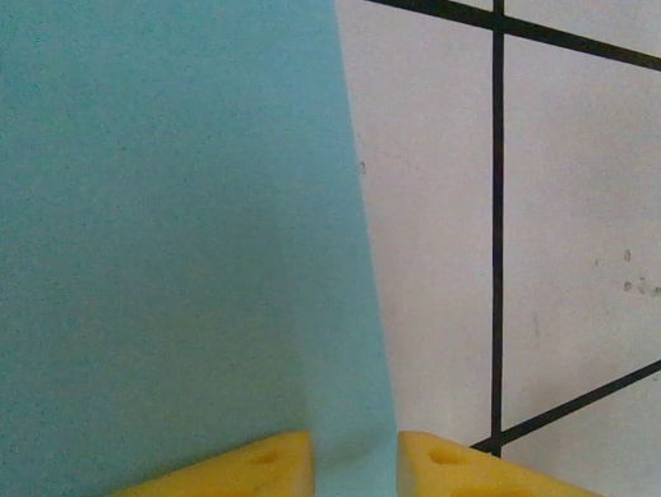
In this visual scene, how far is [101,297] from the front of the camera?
7.1cm

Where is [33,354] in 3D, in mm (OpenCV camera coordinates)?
(-39, 14, 67)

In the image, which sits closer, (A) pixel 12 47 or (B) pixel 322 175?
(A) pixel 12 47

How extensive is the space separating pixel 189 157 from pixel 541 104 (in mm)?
91

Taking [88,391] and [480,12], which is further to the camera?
[480,12]

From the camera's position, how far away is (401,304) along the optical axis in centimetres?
10.3

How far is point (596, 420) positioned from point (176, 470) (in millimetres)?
132

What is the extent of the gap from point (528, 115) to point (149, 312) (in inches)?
3.86

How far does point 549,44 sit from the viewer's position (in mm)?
125

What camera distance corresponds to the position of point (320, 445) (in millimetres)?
94

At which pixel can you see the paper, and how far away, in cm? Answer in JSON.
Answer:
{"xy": [129, 216], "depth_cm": 7.3}

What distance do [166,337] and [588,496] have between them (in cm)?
6.4

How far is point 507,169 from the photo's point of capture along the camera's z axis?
11.9 cm

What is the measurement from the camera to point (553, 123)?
12.8 centimetres

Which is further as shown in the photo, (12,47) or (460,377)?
(460,377)

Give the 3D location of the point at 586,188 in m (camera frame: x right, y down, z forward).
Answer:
(0.071, -0.017, 0.138)

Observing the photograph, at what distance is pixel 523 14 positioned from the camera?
0.119 meters

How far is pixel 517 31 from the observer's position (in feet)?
0.388
